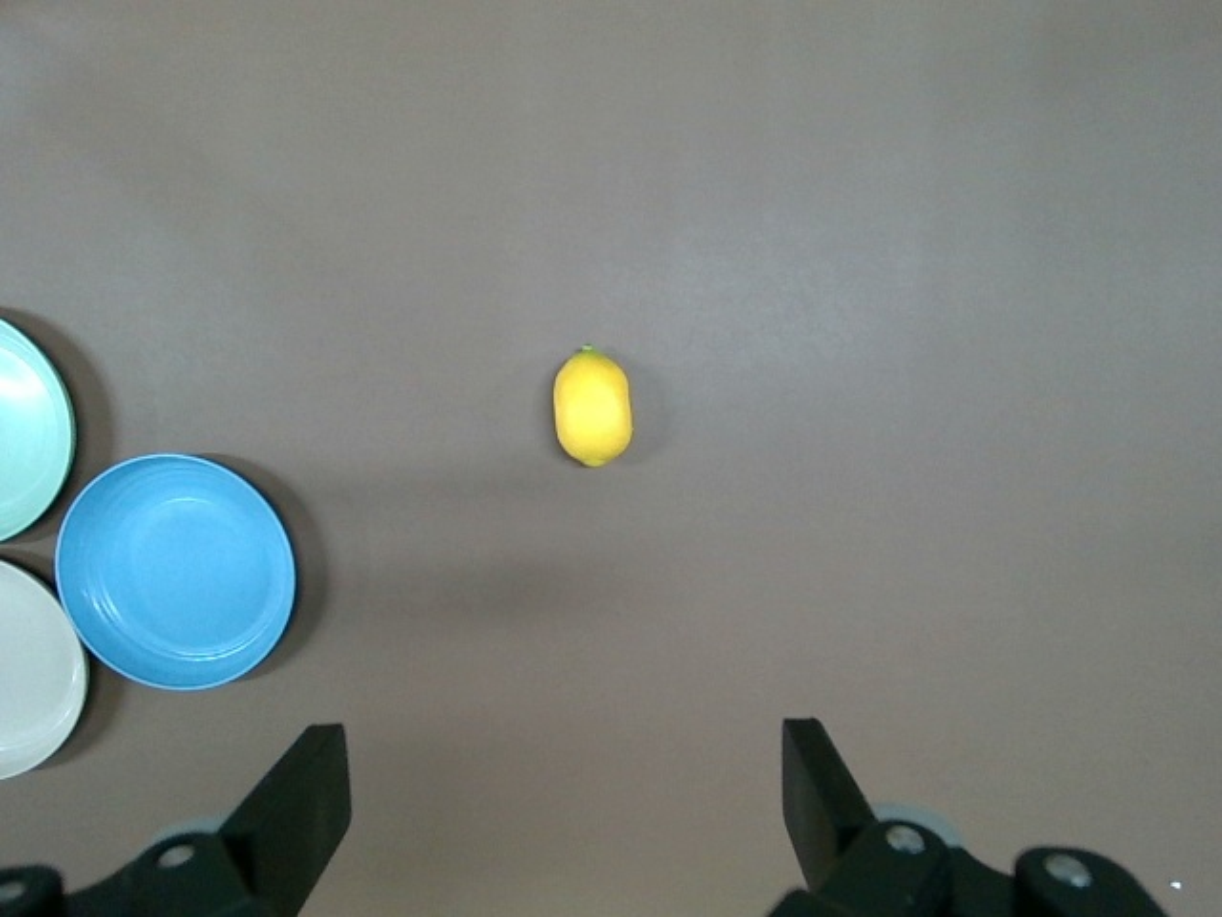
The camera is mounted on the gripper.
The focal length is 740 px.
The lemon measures 5.7 cm across.
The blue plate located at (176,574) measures 19.6 cm across.
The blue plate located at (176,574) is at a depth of 61.9 cm.
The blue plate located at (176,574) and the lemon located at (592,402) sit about 38.8 cm from each other.
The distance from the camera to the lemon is 54.4 cm.
